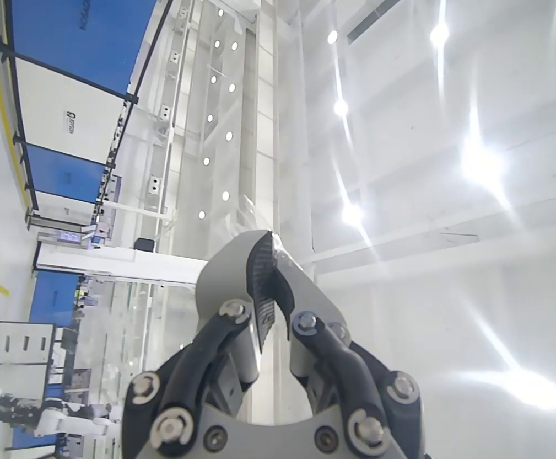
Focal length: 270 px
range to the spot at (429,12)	6.3 m
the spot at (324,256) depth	7.2 m
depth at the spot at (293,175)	8.3 m
